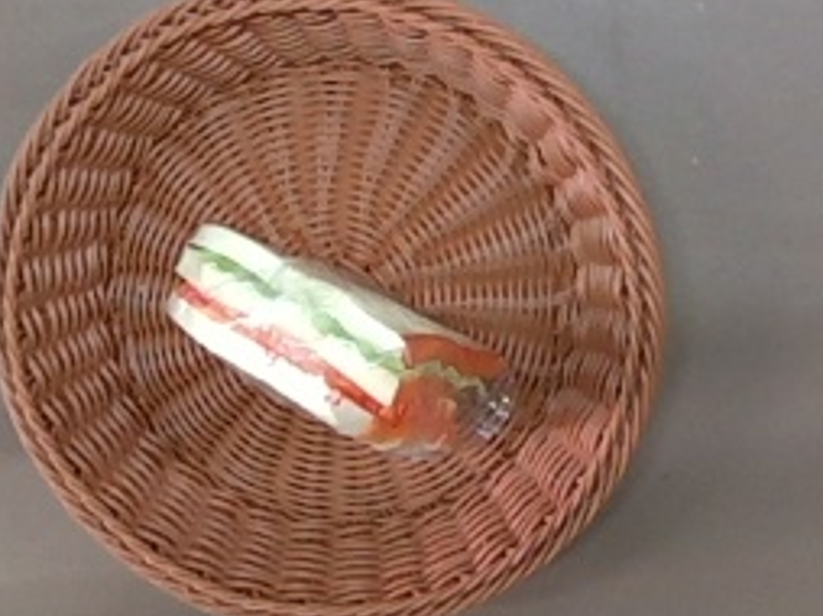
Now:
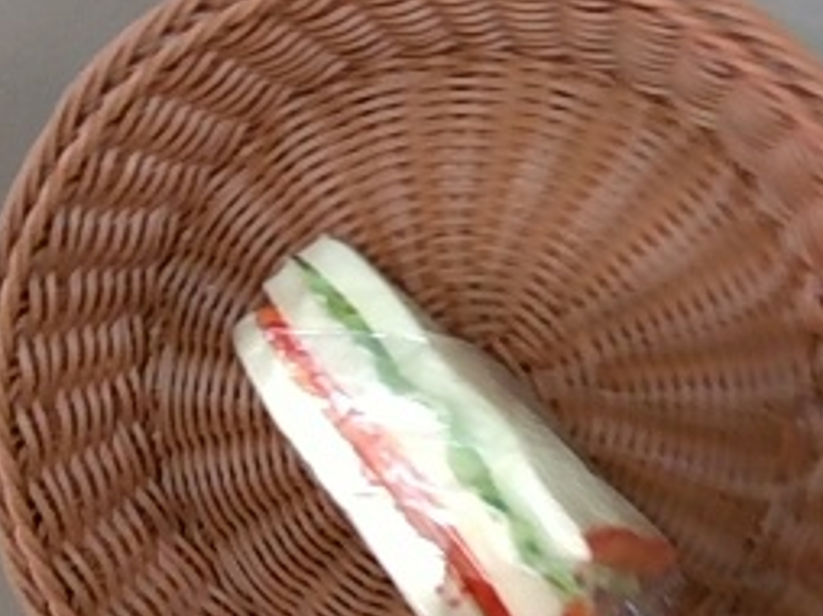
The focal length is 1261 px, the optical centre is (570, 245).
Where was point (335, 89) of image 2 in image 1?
[181, 128]
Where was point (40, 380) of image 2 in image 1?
[50, 380]
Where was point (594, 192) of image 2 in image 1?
[373, 140]
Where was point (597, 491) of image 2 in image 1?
[418, 320]
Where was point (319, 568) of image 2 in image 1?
[278, 451]
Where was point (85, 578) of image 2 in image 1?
[123, 501]
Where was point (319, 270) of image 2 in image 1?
[206, 246]
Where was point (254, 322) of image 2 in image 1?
[176, 295]
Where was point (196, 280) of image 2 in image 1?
[132, 286]
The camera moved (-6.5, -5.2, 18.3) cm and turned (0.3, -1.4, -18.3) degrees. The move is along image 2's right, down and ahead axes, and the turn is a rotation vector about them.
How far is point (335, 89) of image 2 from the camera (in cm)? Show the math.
Match in image 1: (181, 128)
Lens distortion: small
With the camera's turn undone = (181, 128) rotated by (-0.3, 1.4, 18.3) degrees = (269, 25)
Parallax in x = 269 − 335 = -66 px
Pixels from centre = 269 − 570 = -301 px
Depth = (focal length × move right − pixels from centre × move ahead) ÷ parallax = (1261 × (-6.5) − (-301) × 18.3) ÷ (-66) = (-8196.5 − (-5508.3)) ÷ (-66) = -2688.2 ÷ (-66) = 40.7 cm
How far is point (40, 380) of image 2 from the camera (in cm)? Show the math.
Match in image 1: (50, 380)
Lens distortion: small
With the camera's turn undone = (50, 380) rotated by (-0.3, 1.4, 18.3) degrees = (68, 222)
Parallax in y = 222 − 380 = -158 px
Pixels from centre = 222 − 245 = -23 px
Depth = (focal length × move down − pixels from centre × move ahead) ÷ parallax = (1261 × (-5.2) − (-23) × 18.3) ÷ (-158) = (-6557.2 − (-420.9)) ÷ (-158) = -6136.3 ÷ (-158) = 38.8 cm
